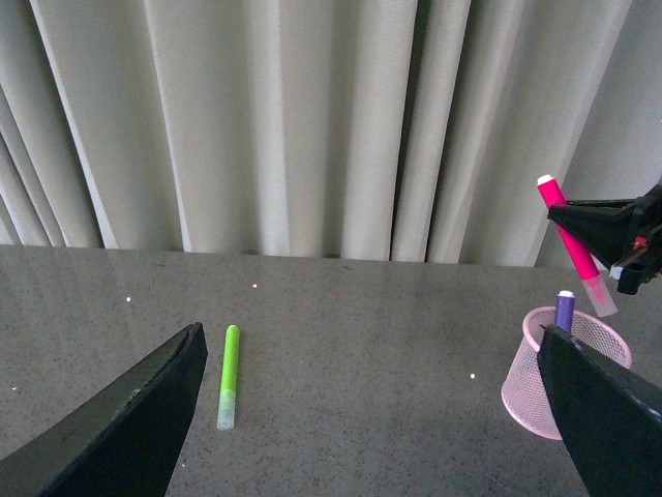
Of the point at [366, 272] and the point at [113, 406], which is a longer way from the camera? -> the point at [366, 272]
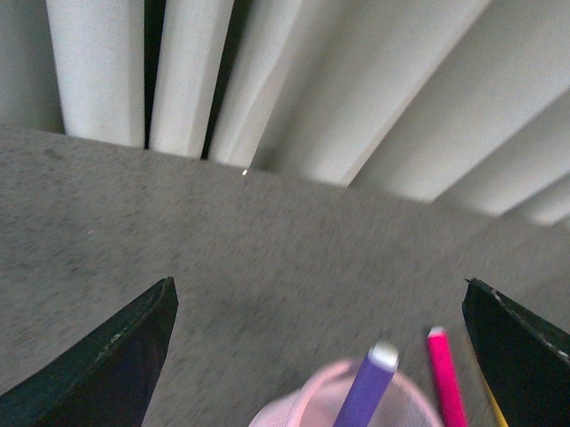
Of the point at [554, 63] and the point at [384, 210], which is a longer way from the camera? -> the point at [384, 210]
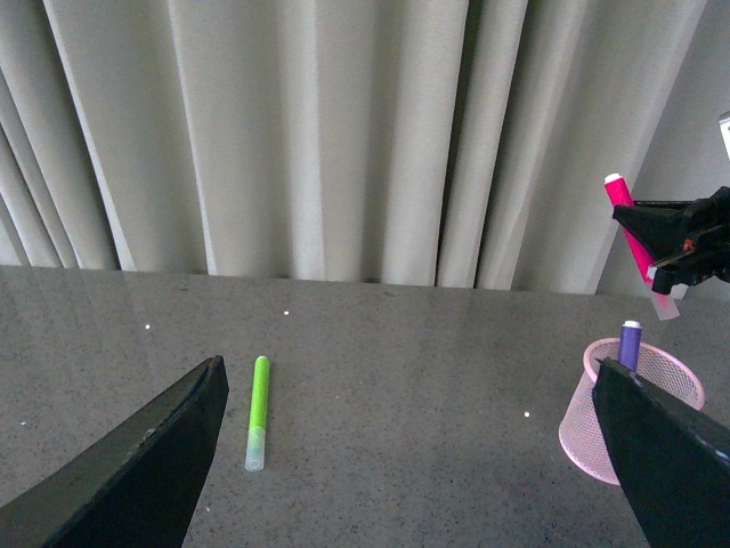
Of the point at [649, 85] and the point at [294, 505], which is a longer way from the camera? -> the point at [649, 85]
